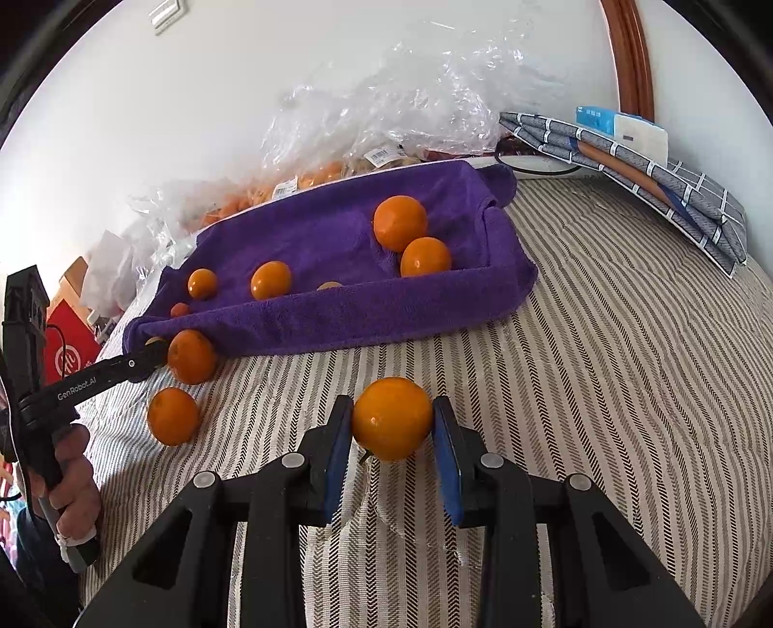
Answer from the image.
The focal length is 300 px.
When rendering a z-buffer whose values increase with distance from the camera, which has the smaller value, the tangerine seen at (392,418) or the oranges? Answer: The tangerine
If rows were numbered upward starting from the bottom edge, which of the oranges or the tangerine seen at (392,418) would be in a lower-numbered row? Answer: The tangerine
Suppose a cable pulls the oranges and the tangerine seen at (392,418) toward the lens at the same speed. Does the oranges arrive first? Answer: No
